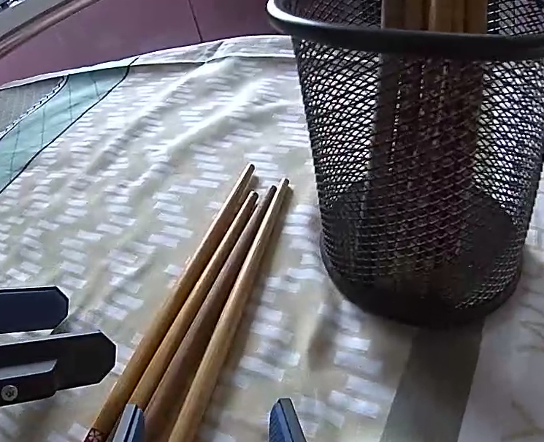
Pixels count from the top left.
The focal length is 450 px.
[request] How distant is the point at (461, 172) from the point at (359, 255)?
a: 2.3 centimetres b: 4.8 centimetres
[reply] b
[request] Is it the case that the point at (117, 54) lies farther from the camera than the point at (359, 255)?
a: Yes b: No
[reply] a
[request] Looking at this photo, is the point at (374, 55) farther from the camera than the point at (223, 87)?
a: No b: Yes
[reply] a
